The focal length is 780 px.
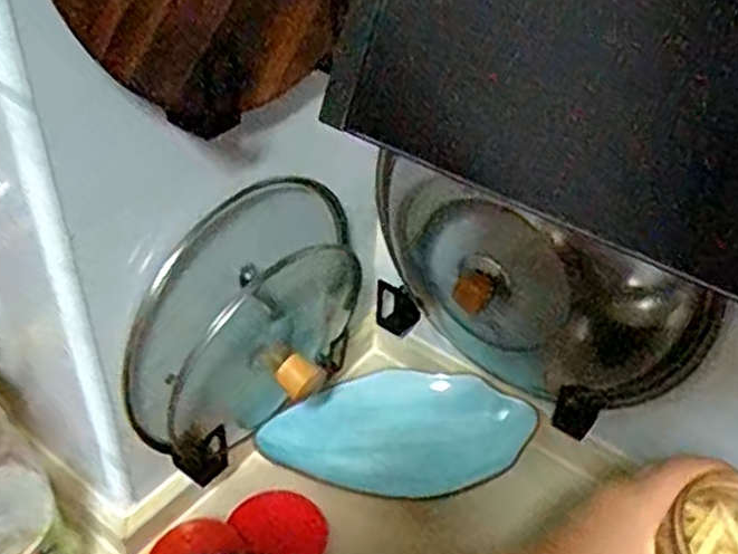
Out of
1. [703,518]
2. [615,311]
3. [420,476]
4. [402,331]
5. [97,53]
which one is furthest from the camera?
[402,331]

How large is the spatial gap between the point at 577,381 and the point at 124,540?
0.455m

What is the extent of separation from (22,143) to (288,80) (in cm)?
21.8

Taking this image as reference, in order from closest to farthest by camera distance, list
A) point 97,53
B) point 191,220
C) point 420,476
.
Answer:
point 97,53 < point 191,220 < point 420,476

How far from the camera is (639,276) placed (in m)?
0.679

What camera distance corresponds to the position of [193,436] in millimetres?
746

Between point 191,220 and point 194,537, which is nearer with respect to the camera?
point 191,220

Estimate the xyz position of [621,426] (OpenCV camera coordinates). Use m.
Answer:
(0.270, 0.159, 0.833)

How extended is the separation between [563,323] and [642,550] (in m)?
0.347

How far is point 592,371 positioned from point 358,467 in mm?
255

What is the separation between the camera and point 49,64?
48.6 centimetres

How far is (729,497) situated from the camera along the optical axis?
0.434 meters

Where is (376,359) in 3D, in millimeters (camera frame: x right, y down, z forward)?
(10, 101, 962)

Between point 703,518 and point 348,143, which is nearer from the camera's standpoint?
point 703,518

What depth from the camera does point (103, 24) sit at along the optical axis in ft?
1.618

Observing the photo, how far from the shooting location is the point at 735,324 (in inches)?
27.14

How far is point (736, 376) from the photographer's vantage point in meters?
0.714

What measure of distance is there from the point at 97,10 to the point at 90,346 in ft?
0.908

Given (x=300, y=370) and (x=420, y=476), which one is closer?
(x=300, y=370)

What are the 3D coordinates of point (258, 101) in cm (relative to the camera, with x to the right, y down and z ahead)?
(-8.6, -13.7, 61.2)

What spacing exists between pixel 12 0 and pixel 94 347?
289 millimetres

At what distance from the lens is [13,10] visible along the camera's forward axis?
45.1 centimetres

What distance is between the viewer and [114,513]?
2.419 ft
